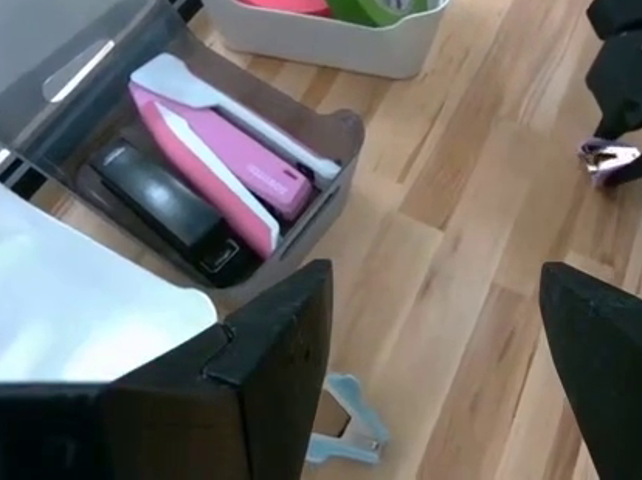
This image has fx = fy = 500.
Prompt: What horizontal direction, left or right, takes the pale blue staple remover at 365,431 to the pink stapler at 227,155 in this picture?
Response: Left.

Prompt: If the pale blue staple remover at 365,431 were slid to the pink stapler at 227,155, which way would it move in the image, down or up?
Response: Up.

